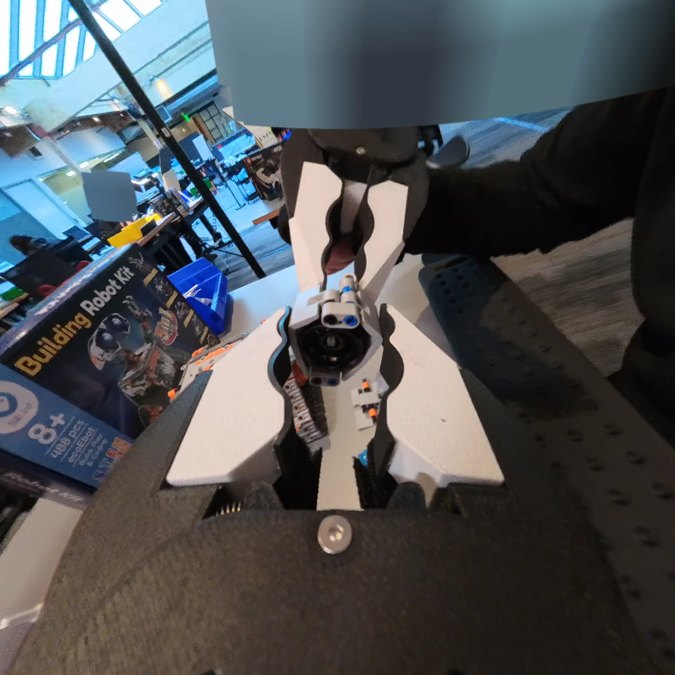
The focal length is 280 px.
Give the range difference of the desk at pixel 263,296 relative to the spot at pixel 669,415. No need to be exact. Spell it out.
Forty-three centimetres
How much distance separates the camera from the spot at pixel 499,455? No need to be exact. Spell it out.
Seven centimetres
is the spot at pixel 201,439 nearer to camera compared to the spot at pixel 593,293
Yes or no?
Yes
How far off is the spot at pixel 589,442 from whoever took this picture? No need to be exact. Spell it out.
Twenty-one centimetres
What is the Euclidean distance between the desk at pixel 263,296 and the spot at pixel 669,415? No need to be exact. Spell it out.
Sixty-two centimetres
